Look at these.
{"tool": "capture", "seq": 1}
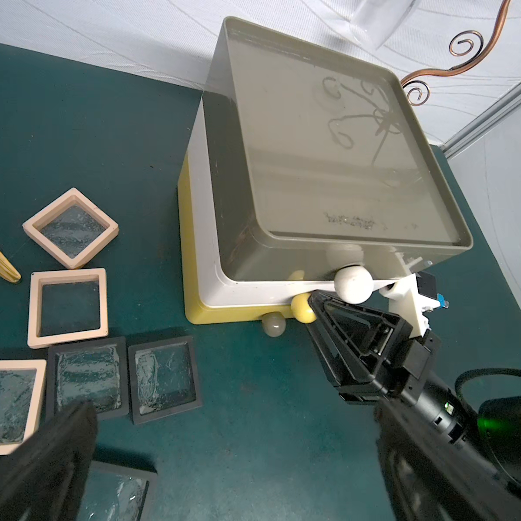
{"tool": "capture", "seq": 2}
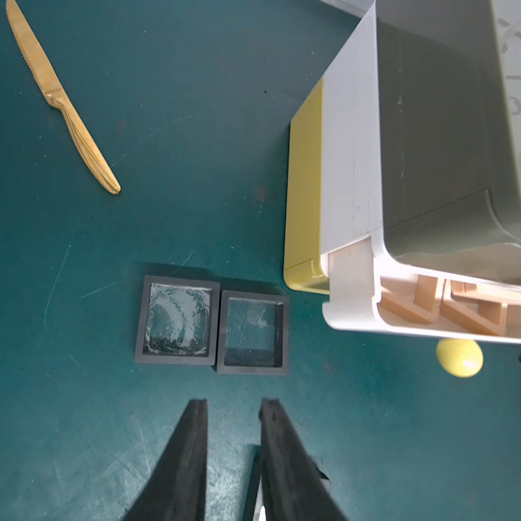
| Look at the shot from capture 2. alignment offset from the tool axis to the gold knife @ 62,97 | 16.8cm to the left; 8.8cm up. |
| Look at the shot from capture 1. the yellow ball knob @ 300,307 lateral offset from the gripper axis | 5.9cm to the right. |
